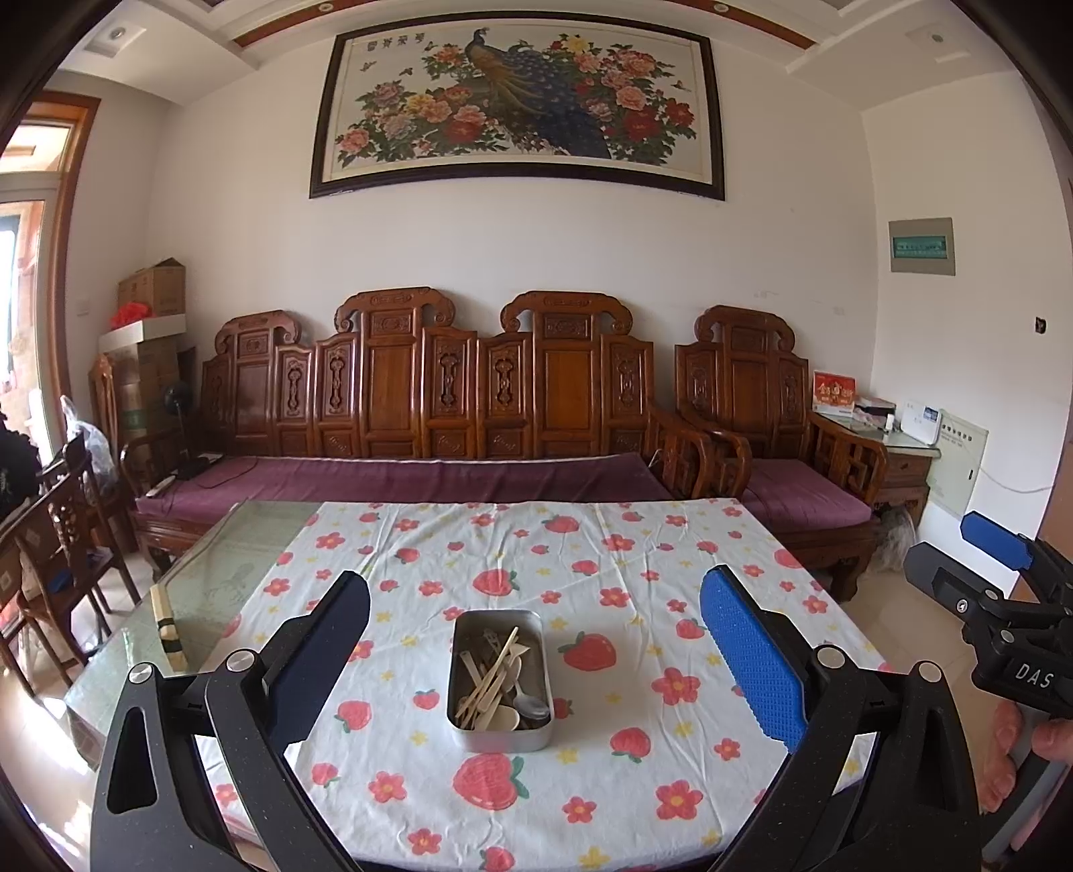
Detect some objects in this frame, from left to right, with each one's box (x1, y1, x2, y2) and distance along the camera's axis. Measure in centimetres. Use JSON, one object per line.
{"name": "carved wooden sofa", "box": [122, 288, 714, 555], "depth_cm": 159.8}
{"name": "strawberry print tablecloth", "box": [206, 500, 881, 872], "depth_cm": 38.0}
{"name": "rectangular metal tray", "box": [445, 610, 554, 753], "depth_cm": 51.0}
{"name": "metal spoon", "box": [512, 677, 550, 721], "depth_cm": 44.0}
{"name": "carved wooden sofa", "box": [675, 305, 887, 601], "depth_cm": 135.9}

